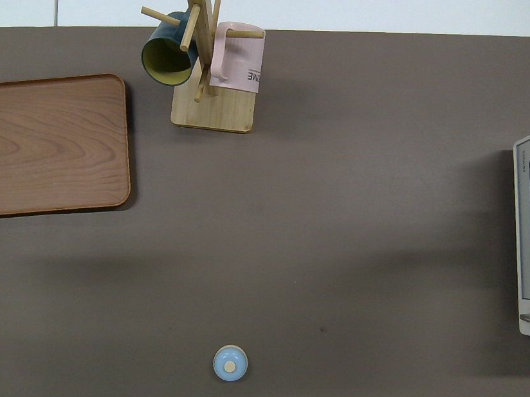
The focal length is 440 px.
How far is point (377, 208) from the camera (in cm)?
85.5
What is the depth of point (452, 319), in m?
0.842
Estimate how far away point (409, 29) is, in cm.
88.6
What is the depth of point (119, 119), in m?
0.861
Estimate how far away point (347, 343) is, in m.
0.838
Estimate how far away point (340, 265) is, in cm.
84.8
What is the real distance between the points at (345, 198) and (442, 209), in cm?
18.9
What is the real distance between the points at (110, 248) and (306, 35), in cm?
57.5
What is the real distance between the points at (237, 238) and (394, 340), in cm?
35.7
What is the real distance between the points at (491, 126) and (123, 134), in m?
0.726
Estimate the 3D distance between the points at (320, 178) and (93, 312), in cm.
50.8
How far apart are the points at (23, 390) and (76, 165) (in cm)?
43.2
